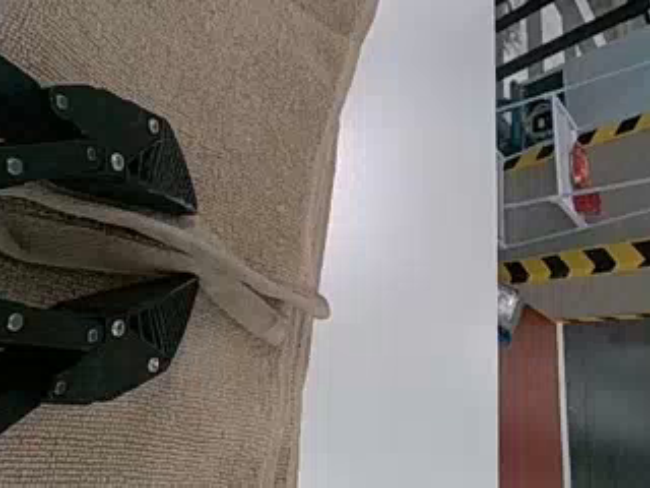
How far is the ribbed towel seen at (x=246, y=131) to the point at (x=283, y=59)?
[a] 0.06 metres
[b] 0.03 metres
[a]
0.1 metres — is the point at (x=45, y=247) closer than that to the camera?
[a] No
[b] Yes
[a]
Find the distance between the ribbed towel seen at (x=246, y=131) and the camera.
[a] 0.53 metres
[b] 0.25 metres
[b]
